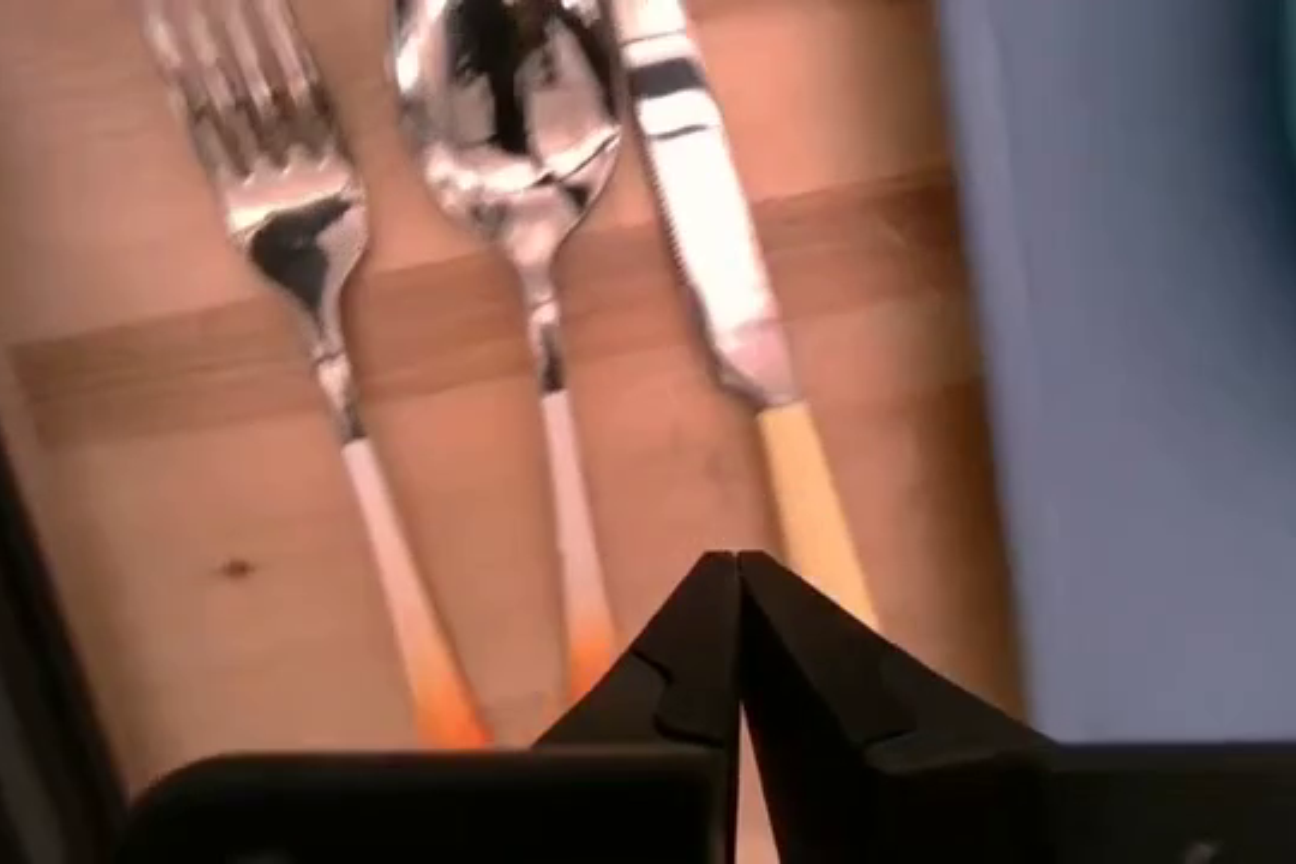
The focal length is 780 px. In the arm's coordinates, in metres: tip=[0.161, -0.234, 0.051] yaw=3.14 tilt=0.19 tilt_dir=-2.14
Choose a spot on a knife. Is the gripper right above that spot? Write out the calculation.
Knife: pixel (709, 241)
Going straight down, the gripper lands at: (672, 475)
Error right in the picture ≈ 0.008 m
Error up in the picture ≈ 0.050 m
Picture right, in the arm's axes = (cos(yaw), sin(yaw)) = (cos(3.14), sin(3.14)) = (-1.000, 0.002)
Picture up, in the arm's axes = (-sin(yaw), cos(yaw)) = (-0.002, -1.000)
Move = error right × picture right + error up × picture up = 0.008 × (-1.000, 0.002) + 0.050 × (-0.002, -1.000) = (-0.008, -0.050) m
New position = tip + move = (0.161, -0.234) + (-0.008, -0.050) = (0.153, -0.284) m
Distance to move = √((-0.008)² + (-0.050)²) = 0.051 m
Lined up (within 0.02 m)? 0.051 ≥ 0.02, so no
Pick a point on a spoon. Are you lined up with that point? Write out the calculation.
Spoon: pixel (510, 145)
Going straight down, the gripper lands at: (672, 475)
Error right in the picture ≈ -0.033 m
Error up in the picture ≈ 0.069 m
Picture right, in the arm's axes = (cos(yaw), sin(yaw)) = (cos(3.14), sin(3.14)) = (-1.000, 0.002)
Picture up, in the arm's axes = (-sin(yaw), cos(yaw)) = (-0.002, -1.000)
Move = error right × picture right + error up × picture up = -0.033 × (-1.000, 0.002) + 0.069 × (-0.002, -1.000) = (0.033, -0.069) m
New position = tip + move = (0.161, -0.234) + (0.033, -0.069) = (0.194, -0.303) m
Distance to move = √(0.033² + (-0.069)²) = 0.076 m
Lined up (within 0.02 m)? 0.076 ≥ 0.02, so no
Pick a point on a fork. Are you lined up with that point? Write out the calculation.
Fork: pixel (315, 241)
Going straight down, the gripper lands at: (672, 475)
Error right in the picture ≈ -0.072 m
Error up in the picture ≈ 0.051 m
Picture right, in the arm's axes = (cos(yaw), sin(yaw)) = (cos(3.14), sin(3.14)) = (-1.000, 0.002)
Picture up, in the arm's axes = (-sin(yaw), cos(yaw)) = (-0.002, -1.000)
Move = error right × picture right + error up × picture up = -0.072 × (-1.000, 0.002) + 0.051 × (-0.002, -1.000) = (0.072, -0.051) m
New position = tip + move = (0.161, -0.234) + (0.072, -0.051) = (0.233, -0.285) m
Distance to move = √(0.072² + (-0.051)²) = 0.088 m
Lined up (within 0.02 m)? 0.088 ≥ 0.02, so no
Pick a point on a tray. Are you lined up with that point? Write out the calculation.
Tray: pixel (1105, 361)
Going straight down, the gripper lands at: (672, 475)
Error right in the picture ≈ 0.098 m
Error up in the picture ≈ 0.024 m
Picture right, in the arm's axes = (cos(yaw), sin(yaw)) = (cos(3.14), sin(3.14)) = (-1.000, 0.002)
Picture up, in the arm's axes = (-sin(yaw), cos(yaw)) = (-0.002, -1.000)
Move = error right × picture right + error up × picture up = 0.098 × (-1.000, 0.002) + 0.024 × (-0.002, -1.000) = (-0.098, -0.024) m
New position = tip + move = (0.161, -0.234) + (-0.098, -0.024) = (0.063, -0.258) m
Distance to move = √((-0.098)² + (-0.024)²) = 0.101 m
Lined up (within 0.02 m)? 0.101 ≥ 0.02, so no
